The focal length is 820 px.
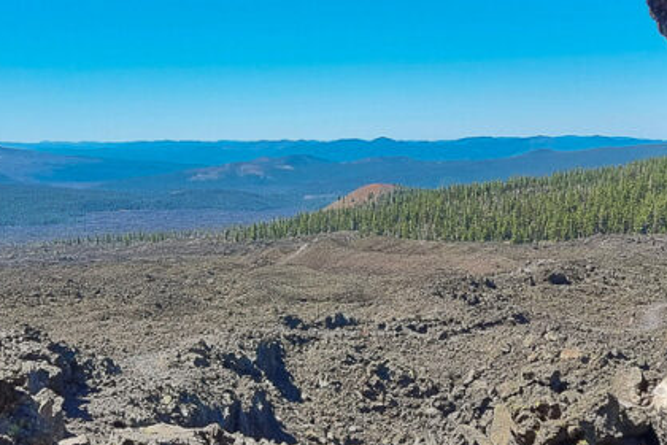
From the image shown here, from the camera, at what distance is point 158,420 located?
13.8 m

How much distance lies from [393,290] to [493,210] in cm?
3139

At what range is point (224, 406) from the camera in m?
15.8

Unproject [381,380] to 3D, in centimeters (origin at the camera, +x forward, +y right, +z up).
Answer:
(1937, 113, -382)

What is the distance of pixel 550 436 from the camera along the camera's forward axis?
357 inches

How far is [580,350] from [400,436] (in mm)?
5388

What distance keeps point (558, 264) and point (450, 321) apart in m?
10.6

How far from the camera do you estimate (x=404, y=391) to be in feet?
60.4

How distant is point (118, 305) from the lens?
2661 cm

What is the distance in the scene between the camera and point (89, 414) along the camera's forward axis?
13.6 m

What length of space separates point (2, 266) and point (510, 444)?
38075 millimetres

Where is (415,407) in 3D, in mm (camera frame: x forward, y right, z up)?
(17191, 1709, -3964)

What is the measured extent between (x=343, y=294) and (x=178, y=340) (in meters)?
9.31

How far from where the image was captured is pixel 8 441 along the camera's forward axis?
168 inches

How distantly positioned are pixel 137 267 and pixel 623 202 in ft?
113

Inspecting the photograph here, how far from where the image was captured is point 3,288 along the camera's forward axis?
99.1 ft

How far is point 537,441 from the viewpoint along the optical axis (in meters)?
9.17

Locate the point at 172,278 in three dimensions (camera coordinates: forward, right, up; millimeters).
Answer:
(32782, -6593, -2359)
